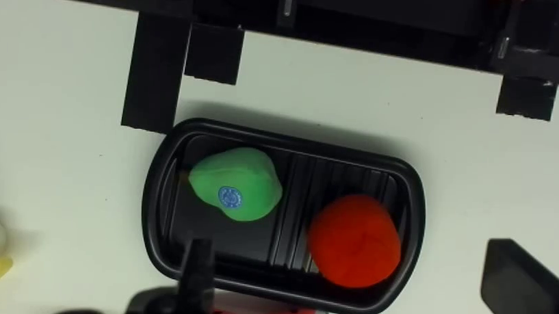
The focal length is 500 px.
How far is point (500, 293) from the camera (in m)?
0.148
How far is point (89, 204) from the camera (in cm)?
49.7
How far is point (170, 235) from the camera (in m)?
0.489
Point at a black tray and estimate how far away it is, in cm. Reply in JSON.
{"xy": [267, 269], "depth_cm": 49.0}
